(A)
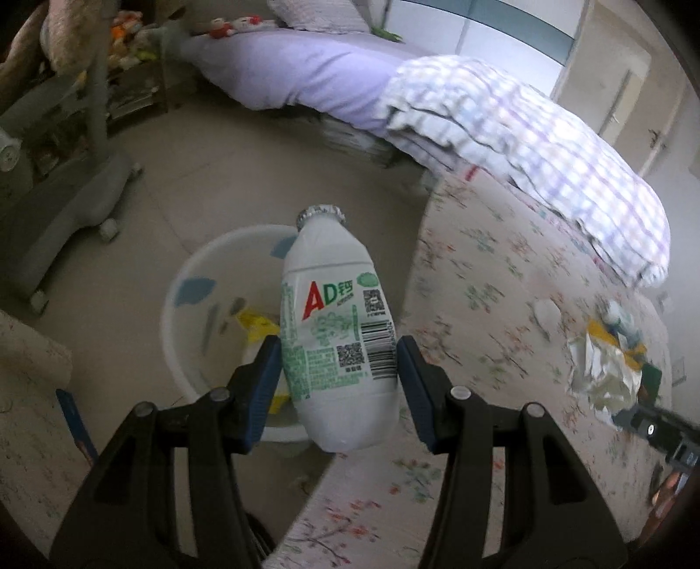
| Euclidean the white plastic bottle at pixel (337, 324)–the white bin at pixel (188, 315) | 6.8 inches |
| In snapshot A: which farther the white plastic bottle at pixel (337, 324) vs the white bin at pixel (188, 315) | the white bin |
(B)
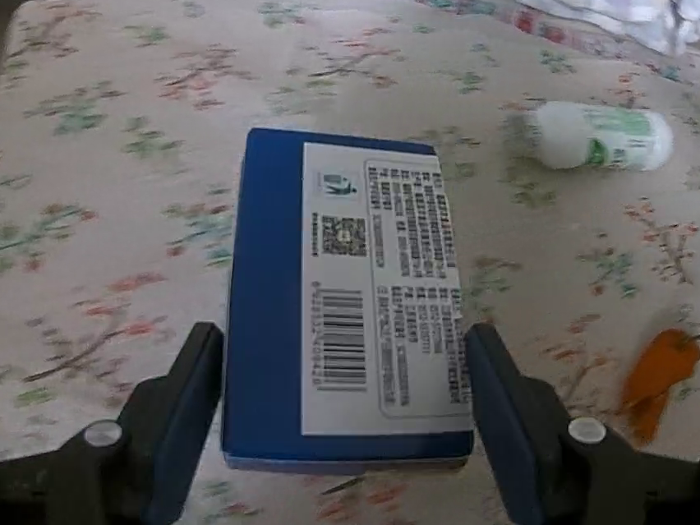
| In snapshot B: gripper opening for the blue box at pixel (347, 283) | 2.2 inches |
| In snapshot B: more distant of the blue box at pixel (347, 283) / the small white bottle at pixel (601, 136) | the small white bottle |
